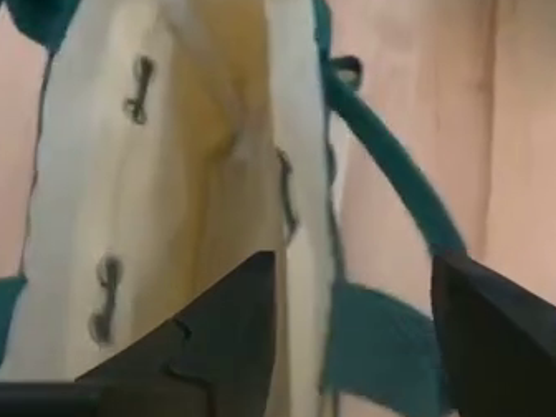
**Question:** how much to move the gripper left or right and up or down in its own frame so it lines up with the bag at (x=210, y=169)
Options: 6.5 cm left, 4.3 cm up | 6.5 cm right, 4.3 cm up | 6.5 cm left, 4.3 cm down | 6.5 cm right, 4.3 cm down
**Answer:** 6.5 cm left, 4.3 cm down

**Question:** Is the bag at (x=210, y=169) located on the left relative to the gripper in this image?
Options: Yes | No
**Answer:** Yes

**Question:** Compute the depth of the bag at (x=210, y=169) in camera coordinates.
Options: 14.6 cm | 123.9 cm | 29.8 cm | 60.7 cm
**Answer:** 29.8 cm

